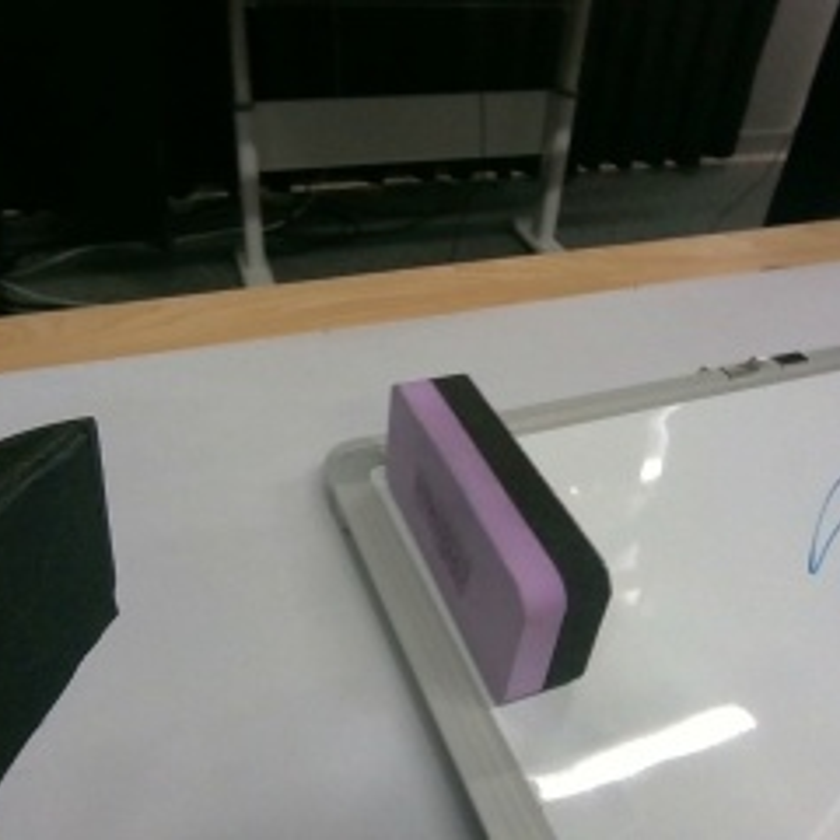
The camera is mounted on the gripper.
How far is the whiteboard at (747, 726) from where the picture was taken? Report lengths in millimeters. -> Somewhere near 225 millimeters.
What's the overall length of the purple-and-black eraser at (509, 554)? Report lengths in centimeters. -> About 10.7 centimeters, I think.
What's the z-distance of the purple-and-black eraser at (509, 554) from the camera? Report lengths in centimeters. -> The camera is 20.6 centimeters from the purple-and-black eraser at (509, 554).
